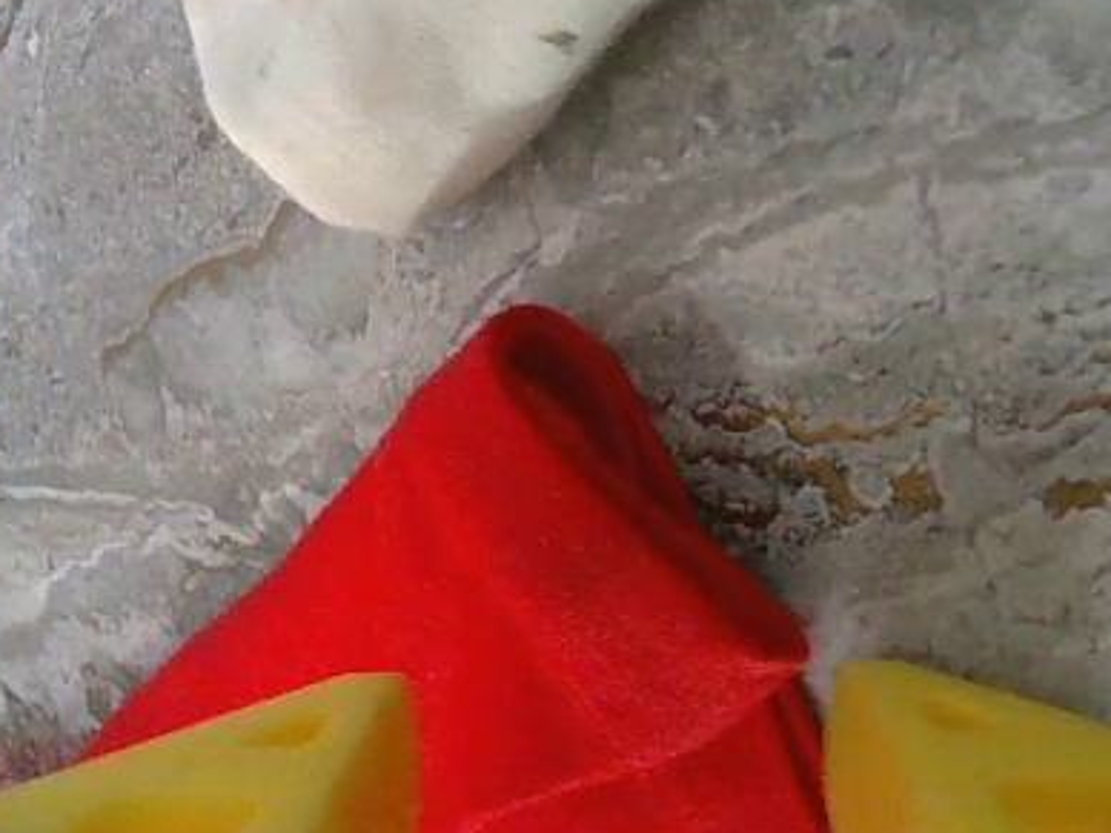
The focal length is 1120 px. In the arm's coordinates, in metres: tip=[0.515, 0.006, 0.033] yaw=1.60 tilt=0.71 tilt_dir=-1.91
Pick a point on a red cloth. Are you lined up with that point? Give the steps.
Red cloth: pixel (622, 802)
Spot straight below the gripper: (627, 716)
Offset right in the image ≈ -0.005 m
Offset up in the image ≈ -0.014 m
Image right, in the arm's axes = (cos(yaw), sin(yaw)) = (cos(1.60), sin(1.60)) = (-0.029, 1.000)
Image up, in the arm's axes = (-sin(yaw), cos(yaw)) = (-1.000, -0.029)
Move = offset right * image right + offset up * image up = -0.005 * (-0.029, 1.000) + (-0.014) * (-1.000, -0.029) = (0.014, -0.005) m
New position = tip + move = (0.515, 0.006) + (0.014, -0.005) = (0.529, 0.001) m
Length of the move = sqrt(0.014^2 + (-0.005)^2) = 0.015 m
Lined up (within 0.02 m)? 0.015 < 0.02, so yes
